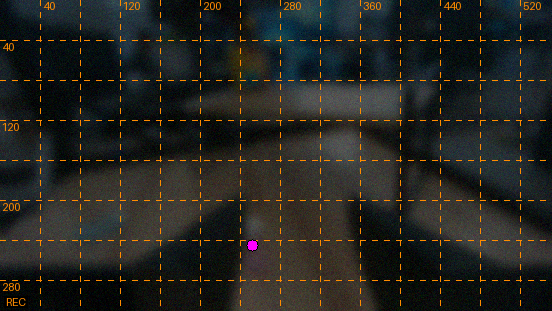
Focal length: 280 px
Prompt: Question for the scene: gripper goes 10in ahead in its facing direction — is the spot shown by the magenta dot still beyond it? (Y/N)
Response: N

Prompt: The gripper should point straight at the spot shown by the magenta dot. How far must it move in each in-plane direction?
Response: Slide 1.3in left and 5.4in down.

